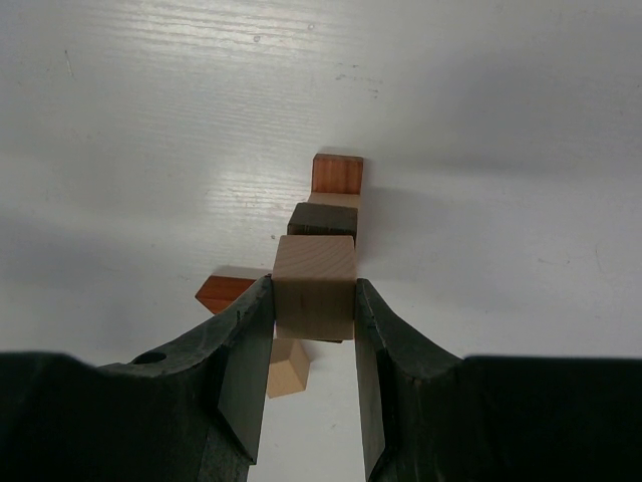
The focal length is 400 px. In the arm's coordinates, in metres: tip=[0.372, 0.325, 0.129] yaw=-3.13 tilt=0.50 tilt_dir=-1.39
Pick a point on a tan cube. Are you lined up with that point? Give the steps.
Tan cube: at (315, 266)
Where the gripper would land: (315, 287)
Error right in the picture ≈ 0.001 m
Error up in the picture ≈ 0.010 m
Picture right, in the arm's axes = (cos(yaw), sin(yaw)) = (cos(-3.13), sin(-3.13)) = (-1.000, -0.012)
Picture up, in the arm's axes = (-sin(yaw), cos(yaw)) = (0.012, -1.000)
Move = error right · picture right + error up · picture up = 0.001 · (-1.000, -0.012) + 0.010 · (0.012, -1.000) = (-0.001, -0.010) m
New position = tip + move = (0.372, 0.325) + (-0.001, -0.010) = (0.371, 0.315) m
Length of the move = √((-0.001)² + (-0.010)²) = 0.010 m
Lined up (within 0.02 m)? 0.010 < 0.02, so yes
